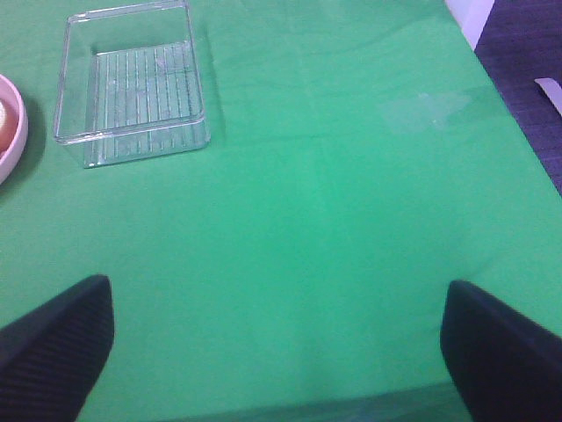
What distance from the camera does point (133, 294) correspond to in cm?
34.7

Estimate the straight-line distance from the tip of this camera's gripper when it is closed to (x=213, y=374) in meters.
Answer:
0.22

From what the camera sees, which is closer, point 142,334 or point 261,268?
point 142,334

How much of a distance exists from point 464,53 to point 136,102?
0.37 meters

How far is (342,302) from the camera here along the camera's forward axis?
0.34 meters

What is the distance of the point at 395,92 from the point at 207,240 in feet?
0.83

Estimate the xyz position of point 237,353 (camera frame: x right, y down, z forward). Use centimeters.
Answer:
(-3.2, 11.4, 31.9)

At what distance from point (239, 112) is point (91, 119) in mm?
153

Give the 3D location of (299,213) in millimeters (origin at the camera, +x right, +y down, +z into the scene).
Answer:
(16, 15, 384)

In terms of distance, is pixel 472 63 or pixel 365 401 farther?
pixel 472 63

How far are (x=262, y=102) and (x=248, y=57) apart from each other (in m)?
0.08

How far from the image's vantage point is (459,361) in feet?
0.37

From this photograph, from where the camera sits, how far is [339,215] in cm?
38.2

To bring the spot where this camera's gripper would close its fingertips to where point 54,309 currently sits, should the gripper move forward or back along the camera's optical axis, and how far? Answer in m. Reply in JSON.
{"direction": "back", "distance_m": 0.027}

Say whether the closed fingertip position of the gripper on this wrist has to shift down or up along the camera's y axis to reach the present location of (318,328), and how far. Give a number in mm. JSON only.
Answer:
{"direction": "down", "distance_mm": 67}

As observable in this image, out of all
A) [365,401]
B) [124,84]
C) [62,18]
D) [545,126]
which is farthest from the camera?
[545,126]

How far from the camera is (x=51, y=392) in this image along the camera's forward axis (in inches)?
3.51

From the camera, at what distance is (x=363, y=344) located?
0.32m

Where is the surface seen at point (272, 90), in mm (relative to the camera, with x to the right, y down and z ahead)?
(-9, -114, 476)

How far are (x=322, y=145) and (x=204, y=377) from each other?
232 mm

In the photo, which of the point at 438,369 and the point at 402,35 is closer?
the point at 438,369

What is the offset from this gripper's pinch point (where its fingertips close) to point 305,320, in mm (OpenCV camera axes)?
(18, 62, 210)

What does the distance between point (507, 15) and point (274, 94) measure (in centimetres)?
143.8

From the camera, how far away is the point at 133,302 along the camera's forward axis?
1.124 feet

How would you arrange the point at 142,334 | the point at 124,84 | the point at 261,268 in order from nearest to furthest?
the point at 142,334 < the point at 261,268 < the point at 124,84

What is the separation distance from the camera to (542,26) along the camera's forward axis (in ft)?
4.96

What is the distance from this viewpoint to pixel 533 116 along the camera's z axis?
128.4 centimetres
